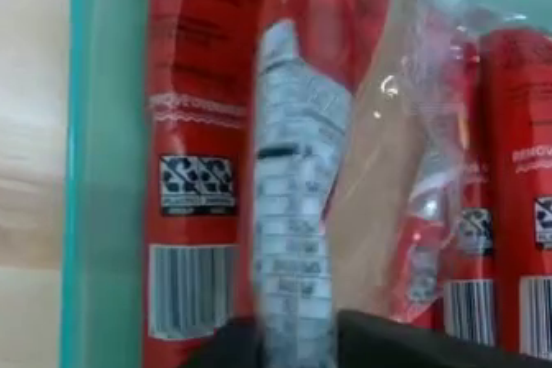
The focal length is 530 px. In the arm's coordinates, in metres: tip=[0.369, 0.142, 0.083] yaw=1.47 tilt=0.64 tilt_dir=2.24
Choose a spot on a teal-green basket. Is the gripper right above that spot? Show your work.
Teal-green basket: at (84, 191)
Where the gripper would land: (293, 337)
Offset right in the picture ≈ -0.027 m
Offset up in the picture ≈ 0.041 m
Picture right, in the arm's axes = (cos(yaw), sin(yaw)) = (cos(1.47), sin(1.47)) = (0.101, 0.995)
Picture up, in the arm's axes = (-sin(yaw), cos(yaw)) = (-0.995, 0.101)
Move = offset right × picture right + offset up × picture up = -0.027 × (0.101, 0.995) + 0.041 × (-0.995, 0.101) = (-0.044, -0.023) m
Target = tip + move = (0.369, 0.142) + (-0.044, -0.023) = (0.325, 0.119) m
Distance to move = √((-0.044)² + (-0.023)²) = 0.050 m
Lined up (within 0.02 m)? 0.050 ≥ 0.02, so no
